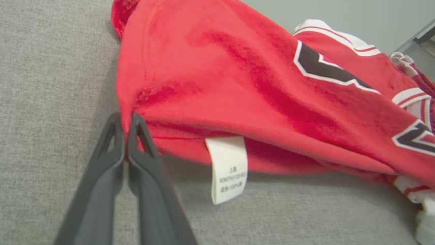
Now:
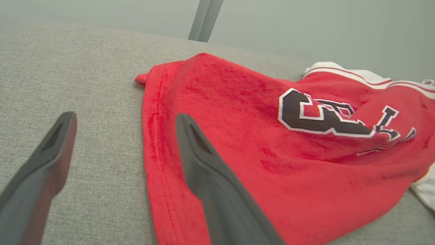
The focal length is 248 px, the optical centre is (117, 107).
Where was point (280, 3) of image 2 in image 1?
out of view
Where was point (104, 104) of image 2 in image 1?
[48, 51]
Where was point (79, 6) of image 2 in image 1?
out of view
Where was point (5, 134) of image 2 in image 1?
out of view
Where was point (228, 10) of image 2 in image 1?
out of view
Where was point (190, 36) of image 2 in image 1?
out of view
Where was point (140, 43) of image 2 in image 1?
out of view
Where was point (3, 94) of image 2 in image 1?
out of view
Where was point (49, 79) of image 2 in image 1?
out of view
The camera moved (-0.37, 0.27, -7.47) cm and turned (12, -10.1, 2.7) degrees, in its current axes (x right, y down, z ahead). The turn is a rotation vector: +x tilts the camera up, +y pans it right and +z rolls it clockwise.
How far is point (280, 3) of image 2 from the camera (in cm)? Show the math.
In image 1: out of view, so can't triangulate
Depth ≈ 72.1 cm
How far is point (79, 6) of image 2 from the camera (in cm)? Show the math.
In image 1: out of view, so can't triangulate
Depth ≈ 73.5 cm
